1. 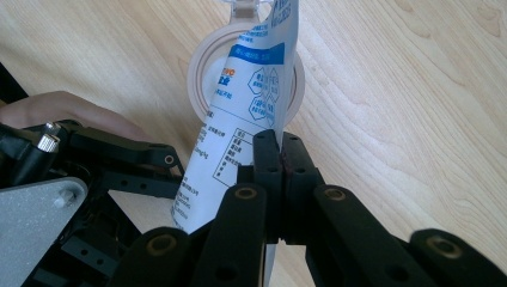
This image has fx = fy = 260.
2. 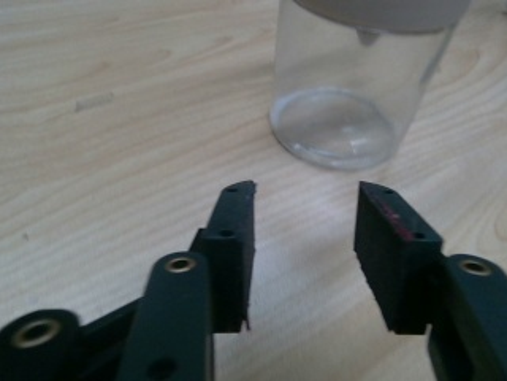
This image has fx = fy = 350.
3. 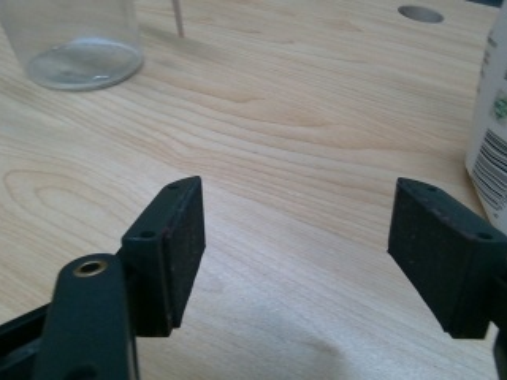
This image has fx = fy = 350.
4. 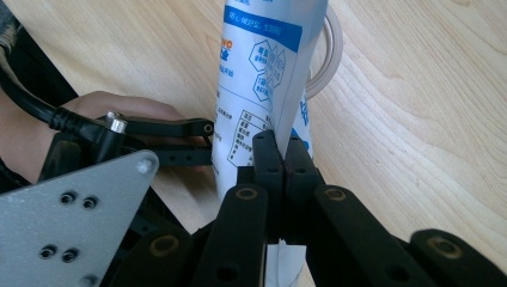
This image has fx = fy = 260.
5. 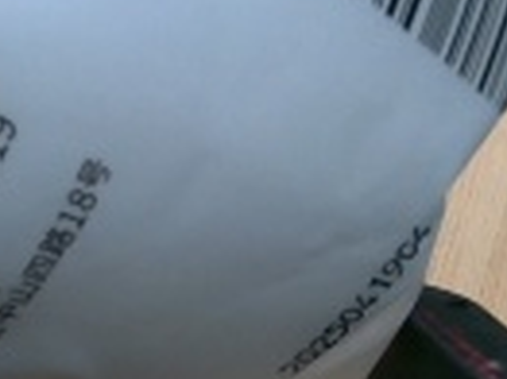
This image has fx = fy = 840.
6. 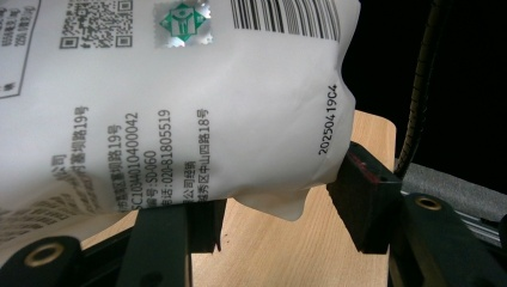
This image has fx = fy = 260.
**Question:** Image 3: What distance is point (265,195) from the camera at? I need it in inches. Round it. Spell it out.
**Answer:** Seven inches

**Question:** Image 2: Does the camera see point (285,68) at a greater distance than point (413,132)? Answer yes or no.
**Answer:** No

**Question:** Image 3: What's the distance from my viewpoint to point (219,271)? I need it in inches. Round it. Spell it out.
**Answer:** Six inches

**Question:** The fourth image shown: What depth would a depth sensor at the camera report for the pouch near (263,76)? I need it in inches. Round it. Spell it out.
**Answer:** Five inches

